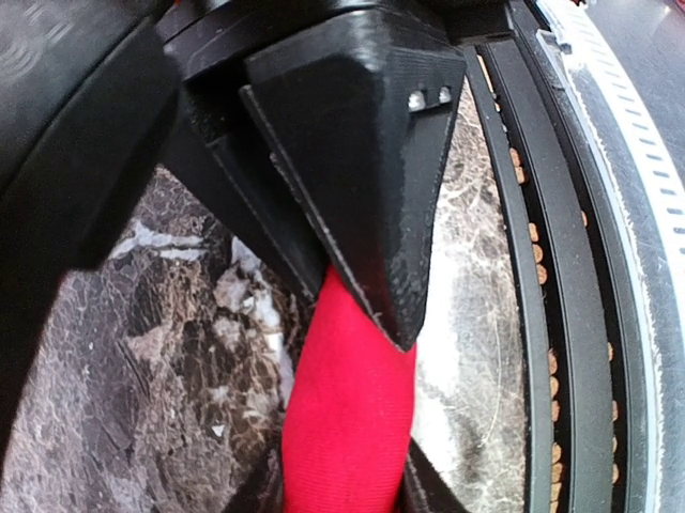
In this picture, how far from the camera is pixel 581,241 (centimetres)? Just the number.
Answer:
12.5
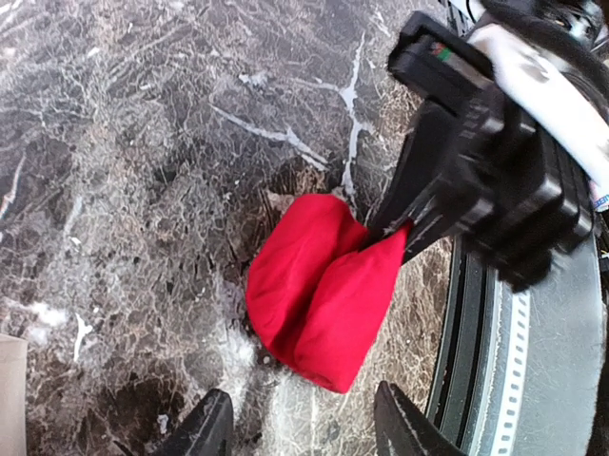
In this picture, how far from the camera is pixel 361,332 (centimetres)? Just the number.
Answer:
12.3
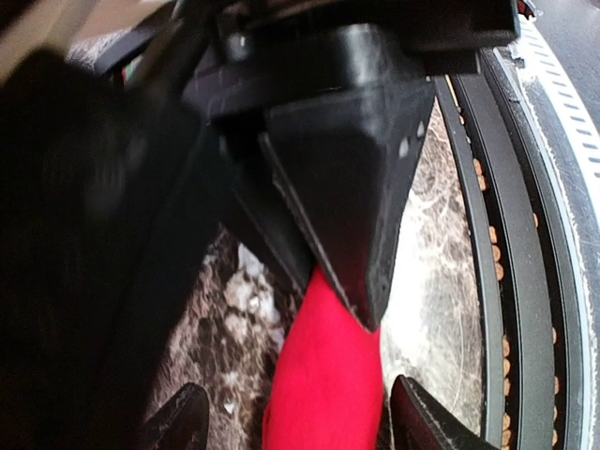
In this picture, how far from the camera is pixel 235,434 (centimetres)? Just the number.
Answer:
10.1
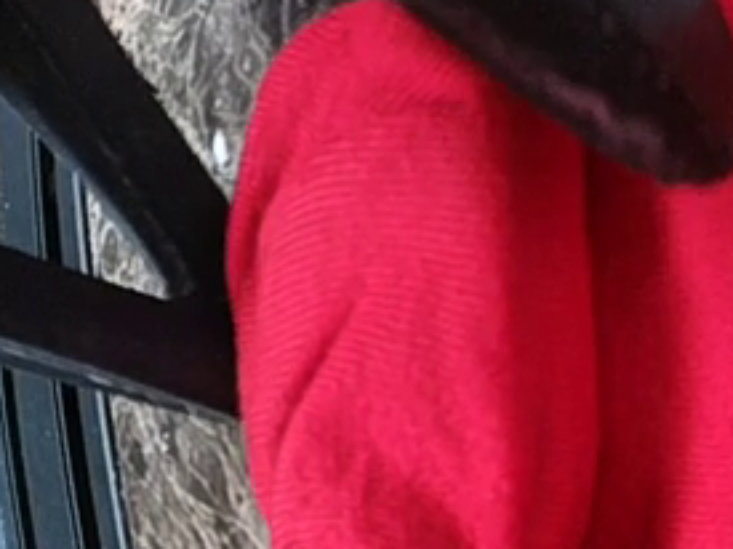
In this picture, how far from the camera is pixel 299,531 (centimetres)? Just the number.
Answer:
7.2
